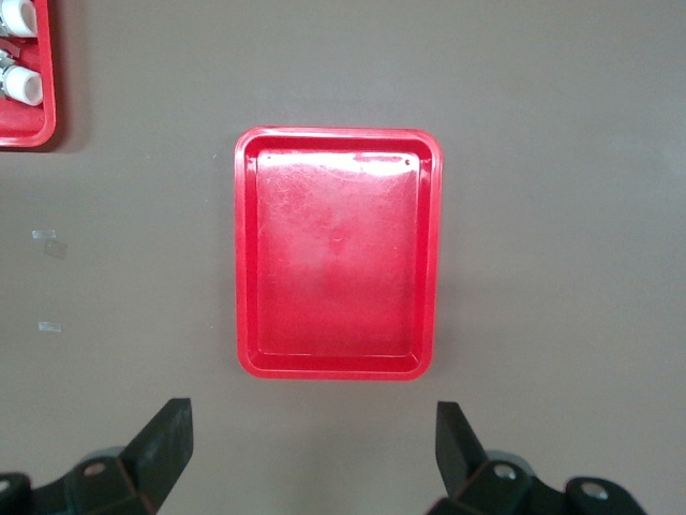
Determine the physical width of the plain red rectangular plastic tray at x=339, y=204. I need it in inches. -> roughly 10.4 inches
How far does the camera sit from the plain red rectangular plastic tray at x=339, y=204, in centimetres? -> roughly 56.1 centimetres
